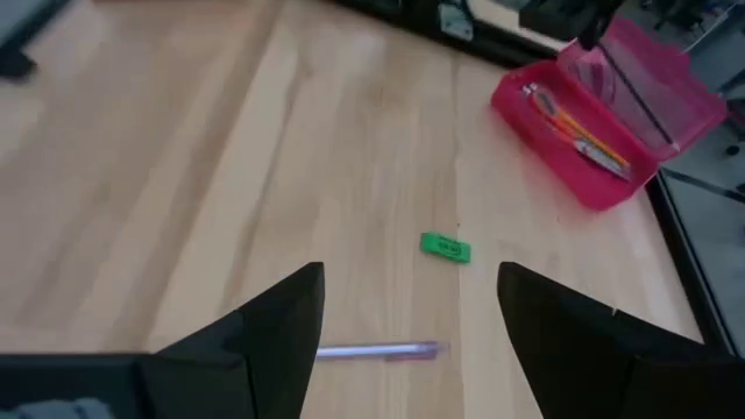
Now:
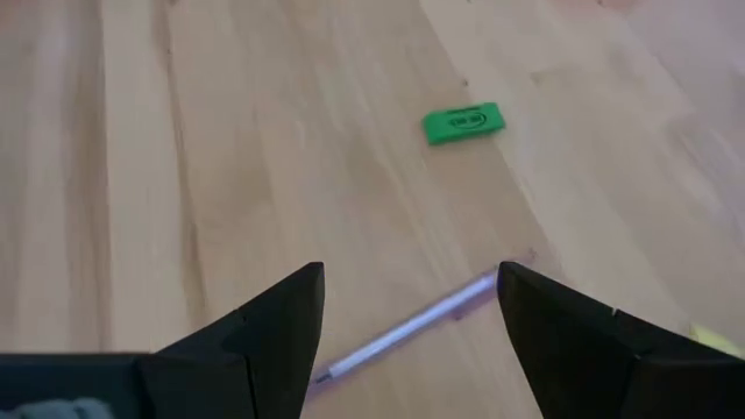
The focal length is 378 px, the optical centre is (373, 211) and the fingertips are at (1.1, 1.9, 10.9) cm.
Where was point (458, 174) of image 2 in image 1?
[428, 276]
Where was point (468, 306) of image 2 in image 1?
[397, 357]
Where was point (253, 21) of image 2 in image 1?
[350, 115]
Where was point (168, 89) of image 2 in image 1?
[279, 132]
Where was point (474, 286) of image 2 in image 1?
[406, 346]
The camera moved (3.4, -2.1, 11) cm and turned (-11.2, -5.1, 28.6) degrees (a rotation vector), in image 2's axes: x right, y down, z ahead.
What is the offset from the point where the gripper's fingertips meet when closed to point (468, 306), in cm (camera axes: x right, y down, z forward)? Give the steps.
In image 1: (397, 357)
Lens distortion: small
Without the rotation = (397, 357) rotated by (11.2, 5.1, -28.6) degrees = (475, 246)
Disparity in y = 246 - 306 = -60 px
Pixels from centre = 246 - 211 = 35 px
Depth = (focal length * move down - pixels from centre * move ahead) / disparity = (378 * (-2.1) - 35 * 11) / (-60) = (-793.8 - 385) / (-60) = -1178.8 / (-60) = 19.6 cm
Right of the camera = (x - centre x) * depth / focal length = (468 - 373) * 19.6 / 378 = 4.9 cm
Down from the camera = (y - centre y) * depth / focal length = (306 - 211) * 19.6 / 378 = 4.9 cm
From the fingertips = (right, down, depth) - fingertips = (4.9, 4.9, 19.6) - (1.1, 1.9, 10.9) = (3.8, 3.0, 8.7) cm
Between the fingers? no
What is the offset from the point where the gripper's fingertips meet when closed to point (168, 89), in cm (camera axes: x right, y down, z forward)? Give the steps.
In image 1: (279, 132)
Lens distortion: small
Without the rotation = (279, 132) rotated by (11.2, 5.1, -28.6) degrees = (264, 106)
Disparity in x = 264 - 168 = 96 px
Pixels from centre = 264 - 373 = -109 px
Depth = (focal length * move right - pixels from centre * move ahead) / disparity = (378 * 3.4 - (-109) * 11) / 96 = (1285.2 - (-1199)) / 96 = 2484.2 / 96 = 25.9 cm
Right of the camera: about -14.2 cm
Down from the camera: about -8.5 cm
From the fingertips = (right, down, depth) - fingertips = (-14.2, -8.5, 25.9) - (1.1, 1.9, 10.9) = (-15.3, -10.4, 15.0) cm
Between the fingers? no
